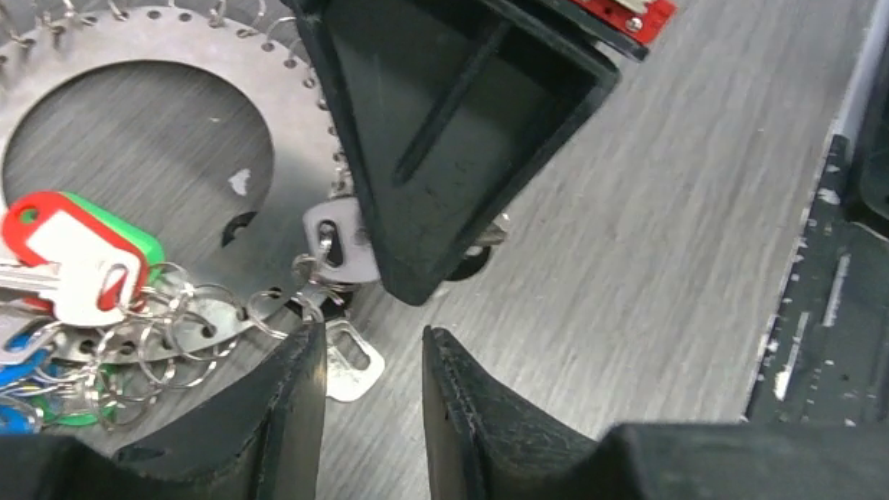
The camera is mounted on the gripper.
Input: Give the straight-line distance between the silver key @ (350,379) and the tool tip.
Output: approx. 5.0 cm
